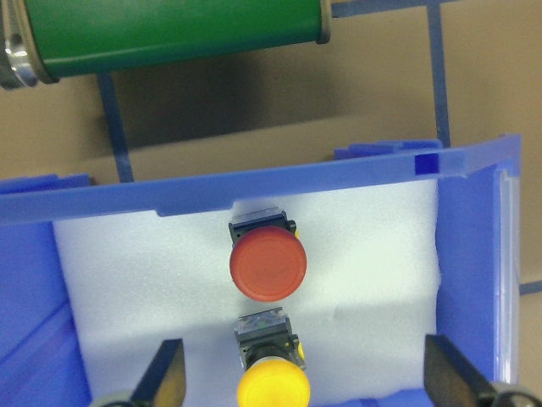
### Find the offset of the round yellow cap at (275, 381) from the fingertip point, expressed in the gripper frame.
left: 1.0 cm; down: 3.7 cm; forward: 3.6 cm

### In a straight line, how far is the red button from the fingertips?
roughly 4.6 cm

